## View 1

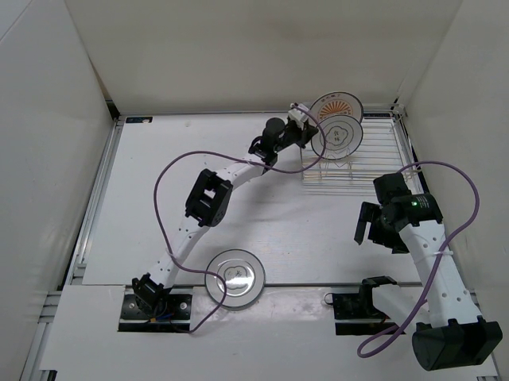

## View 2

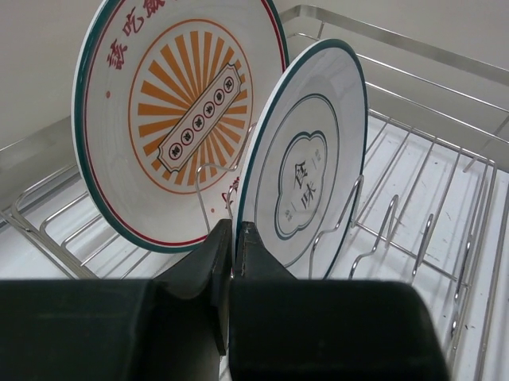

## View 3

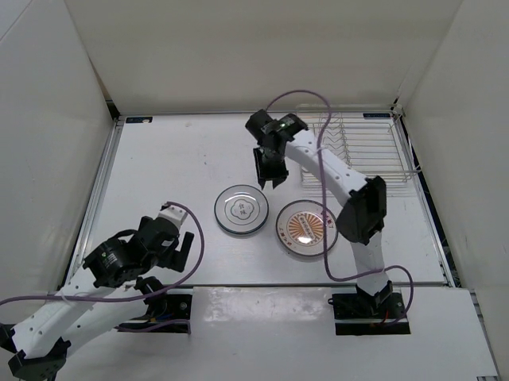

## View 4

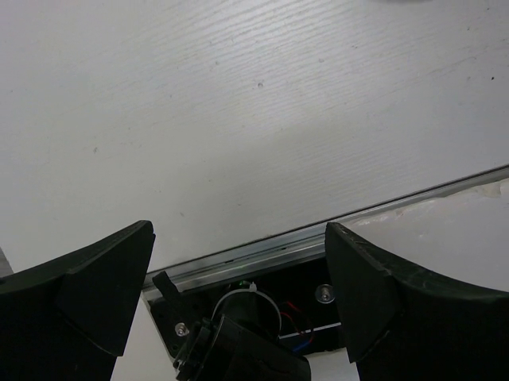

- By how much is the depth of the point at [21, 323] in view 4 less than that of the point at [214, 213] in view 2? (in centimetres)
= 18.4
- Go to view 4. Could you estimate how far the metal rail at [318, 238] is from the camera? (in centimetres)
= 29.2
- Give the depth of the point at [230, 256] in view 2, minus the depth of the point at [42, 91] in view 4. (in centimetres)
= -16.3
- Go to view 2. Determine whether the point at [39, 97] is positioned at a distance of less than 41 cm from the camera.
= Yes.
